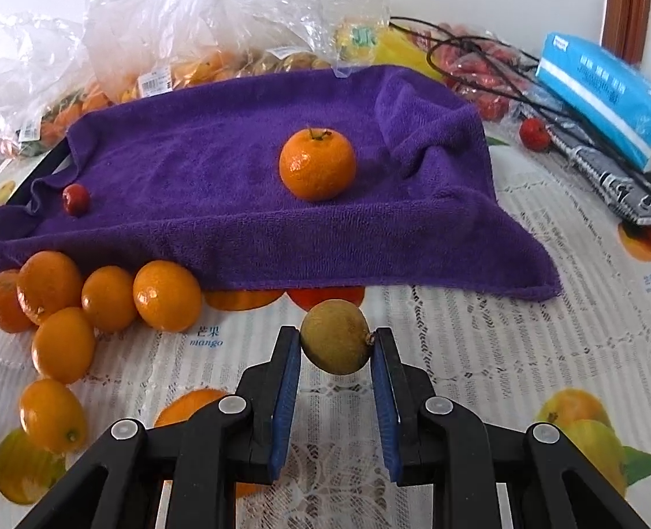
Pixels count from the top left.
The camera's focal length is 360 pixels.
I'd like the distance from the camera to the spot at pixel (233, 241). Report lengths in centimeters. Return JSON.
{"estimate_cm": 15.6}
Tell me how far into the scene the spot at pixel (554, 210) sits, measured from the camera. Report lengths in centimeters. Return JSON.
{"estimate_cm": 19.1}
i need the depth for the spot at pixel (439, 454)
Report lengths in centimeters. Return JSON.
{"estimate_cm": 6.5}
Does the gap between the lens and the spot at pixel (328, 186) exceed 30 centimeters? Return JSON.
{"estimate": false}
